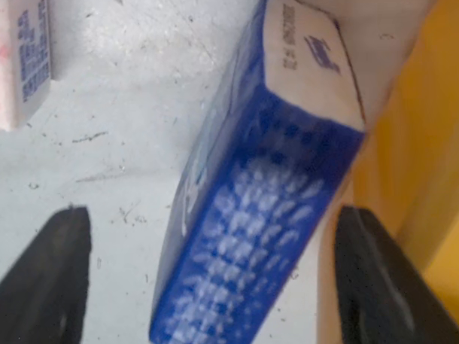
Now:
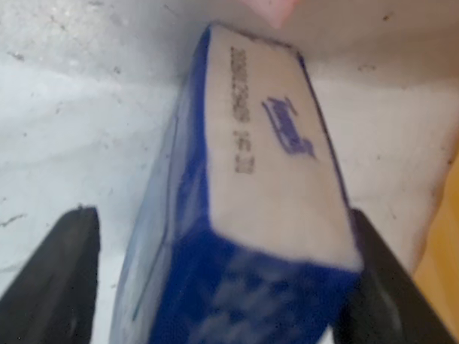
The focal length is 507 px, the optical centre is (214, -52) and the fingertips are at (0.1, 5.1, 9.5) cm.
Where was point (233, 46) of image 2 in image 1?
[285, 3]
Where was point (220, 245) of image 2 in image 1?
[271, 99]
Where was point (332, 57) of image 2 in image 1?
[360, 25]
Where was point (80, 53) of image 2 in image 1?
[165, 2]
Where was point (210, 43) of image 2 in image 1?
out of view
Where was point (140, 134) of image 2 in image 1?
[202, 74]
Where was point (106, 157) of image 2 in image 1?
[174, 91]
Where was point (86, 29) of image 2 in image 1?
out of view
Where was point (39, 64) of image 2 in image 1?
[133, 8]
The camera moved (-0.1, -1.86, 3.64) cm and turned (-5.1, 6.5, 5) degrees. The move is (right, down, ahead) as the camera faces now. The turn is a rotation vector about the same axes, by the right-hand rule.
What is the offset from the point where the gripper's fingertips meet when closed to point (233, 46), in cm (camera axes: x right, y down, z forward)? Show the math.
Same point in image 1: (285, 3)
Lens distortion: small
Without the rotation = (285, 3) rotated by (5.1, -6.5, -5) degrees = (229, -46)
Shift in y = -46 − 46 = -92 px
Pixels from centre = -46 − (-52) = 6 px
Depth = (focal length × move down − pixels from centre × move ahead) ÷ shift = (507 × (-1.86) − 6 × 3.64) ÷ (-92) = (-943.02 − 21.84) ÷ (-92) = -964.86 ÷ (-92) = 10.5 cm
Right of the camera = (x − centre x) × depth ÷ focal length = (233 − 214) × 10.5 ÷ 507 = 0.4 cm
Down from the camera = (y − centre y) × depth ÷ focal length = (46 − (-52)) × 10.5 ÷ 507 = 2.0 cm
Offset = (right, down, depth) − fingertips = (0.4, 2.0, 10.5) − (0.1, 5.1, 9.5) = (0.3, -3.1, 1.0) cm
Would closing now pinch that exact spot? no
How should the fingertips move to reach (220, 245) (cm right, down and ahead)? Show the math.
Same point in image 1: (271, 99)
Lens distortion: small
Without the rotation = (271, 99) rotated by (5.1, -6.5, -5) degrees = (223, 47)
Shift in y = 47 − 245 = -198 px
Pixels from centre = 47 − (-52) = 99 px
Depth = (focal length × move down − pixels from centre × move ahead) ÷ shift = (507 × (-1.86) − 99 × 3.64) ÷ (-198) = (-943.02 − 360.36) ÷ (-198) = -1303.38 ÷ (-198) = 6.6 cm
Right of the camera ≈ 0.1 cm
Down from the camera ≈ 3.6 cm
Offset = (right, down, depth) − fingertips = (0.1, 3.6, 6.6) − (0.1, 5.1, 9.5) = (0.0, -1.5, -2.9) cm
Would closing now pinch that exact spot? no
